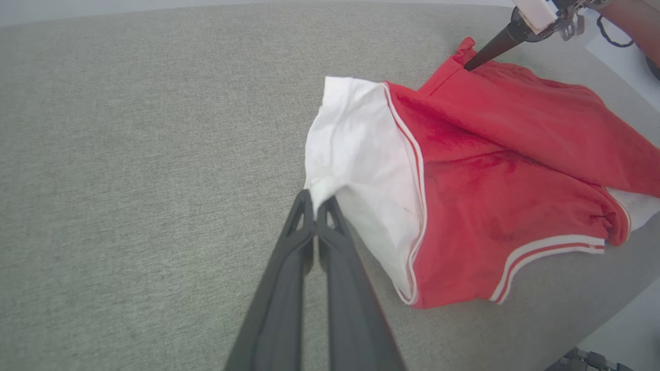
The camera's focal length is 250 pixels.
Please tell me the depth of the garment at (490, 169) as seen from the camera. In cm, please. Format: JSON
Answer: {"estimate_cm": 23.6}
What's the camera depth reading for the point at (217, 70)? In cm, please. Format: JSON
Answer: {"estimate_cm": 25.1}
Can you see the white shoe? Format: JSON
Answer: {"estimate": false}
